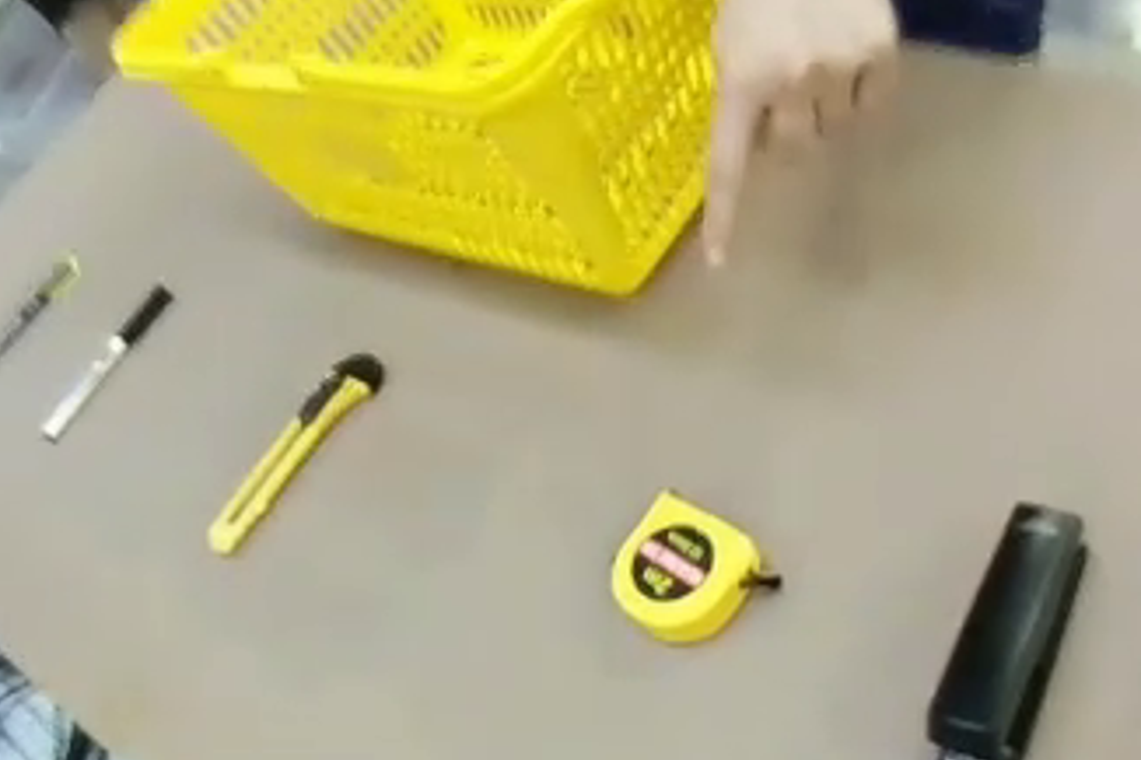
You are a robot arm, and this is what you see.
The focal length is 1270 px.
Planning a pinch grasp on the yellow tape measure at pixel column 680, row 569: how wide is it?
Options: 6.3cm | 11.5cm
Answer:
6.3cm
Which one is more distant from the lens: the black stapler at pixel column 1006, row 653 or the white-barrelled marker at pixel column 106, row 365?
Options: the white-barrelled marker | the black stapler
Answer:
the white-barrelled marker
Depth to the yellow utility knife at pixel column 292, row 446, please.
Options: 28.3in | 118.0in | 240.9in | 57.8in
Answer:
28.3in
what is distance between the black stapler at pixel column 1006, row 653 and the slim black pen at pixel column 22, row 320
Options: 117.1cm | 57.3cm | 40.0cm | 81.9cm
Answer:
81.9cm
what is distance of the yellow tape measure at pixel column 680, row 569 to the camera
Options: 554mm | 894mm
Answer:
554mm
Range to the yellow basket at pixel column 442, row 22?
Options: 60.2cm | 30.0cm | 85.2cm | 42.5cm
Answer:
85.2cm
